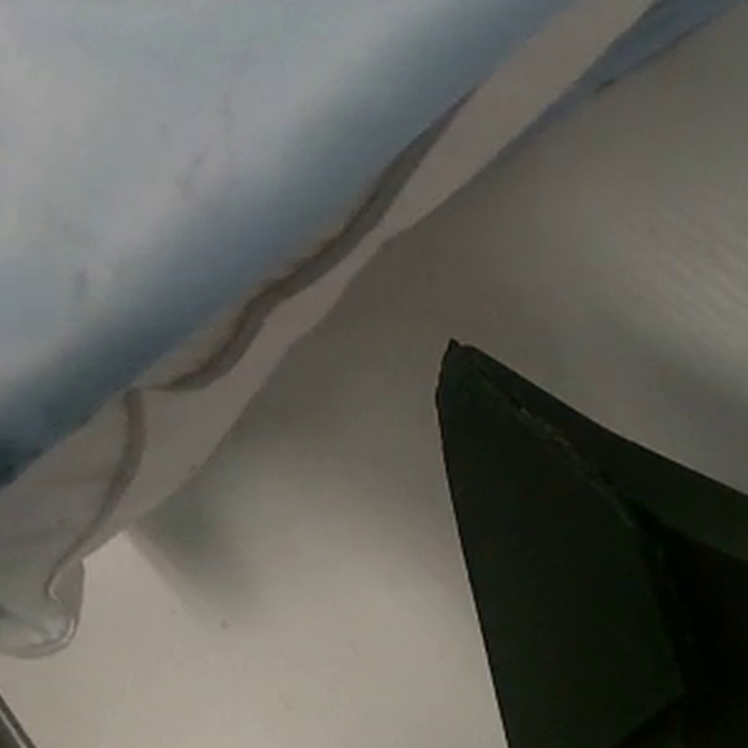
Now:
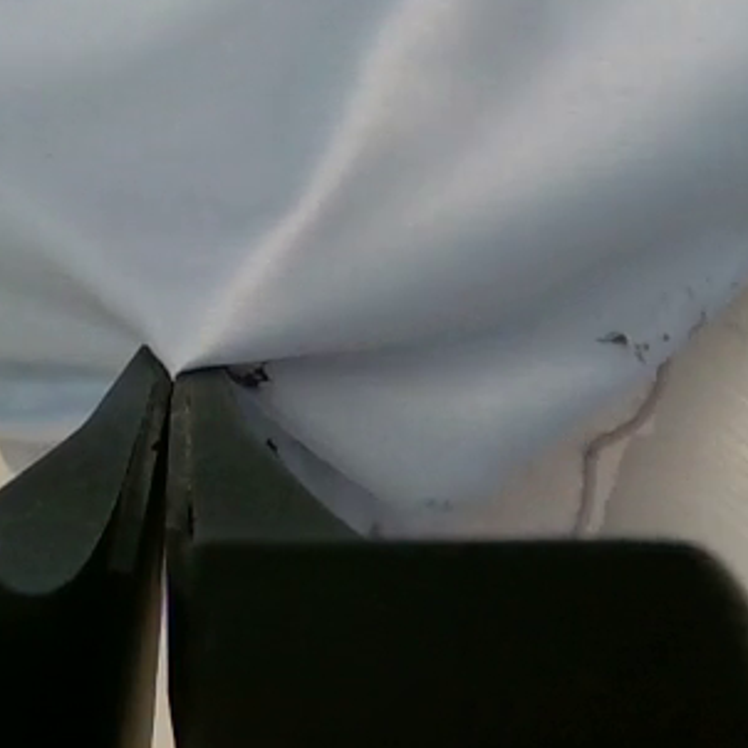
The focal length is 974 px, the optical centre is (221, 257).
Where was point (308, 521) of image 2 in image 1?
on the gripper
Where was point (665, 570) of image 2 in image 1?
on the gripper
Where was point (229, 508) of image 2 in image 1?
on the gripper
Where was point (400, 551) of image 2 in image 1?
on the gripper
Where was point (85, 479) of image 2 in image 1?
on the gripper
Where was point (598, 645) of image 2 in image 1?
on the gripper
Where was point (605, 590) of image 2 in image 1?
on the gripper
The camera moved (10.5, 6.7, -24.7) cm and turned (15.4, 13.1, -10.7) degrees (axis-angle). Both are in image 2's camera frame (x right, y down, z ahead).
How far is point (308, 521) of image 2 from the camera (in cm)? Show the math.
Match in image 1: it moves with the camera, so can't triangulate
Estimated depth ~ 8.2 cm
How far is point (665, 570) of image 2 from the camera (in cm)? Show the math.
Match in image 1: it moves with the camera, so can't triangulate
Estimated depth ~ 3.4 cm
